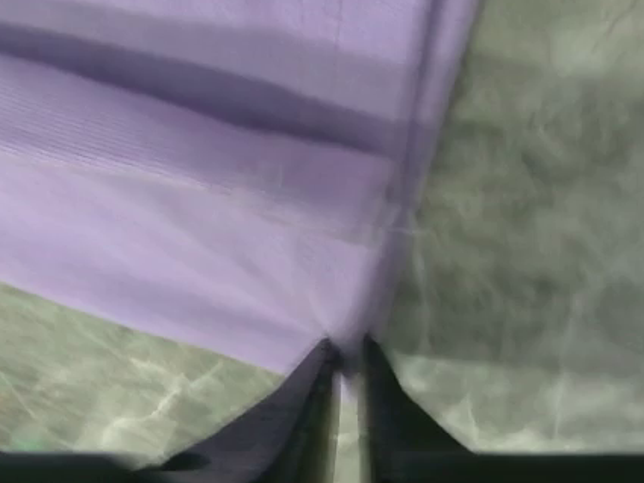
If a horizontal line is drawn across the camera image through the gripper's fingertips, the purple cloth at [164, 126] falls above it.
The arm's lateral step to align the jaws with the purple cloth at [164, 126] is 34 millimeters to the left.
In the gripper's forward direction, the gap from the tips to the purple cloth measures 13 millimeters.
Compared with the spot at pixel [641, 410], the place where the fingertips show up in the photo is higher.
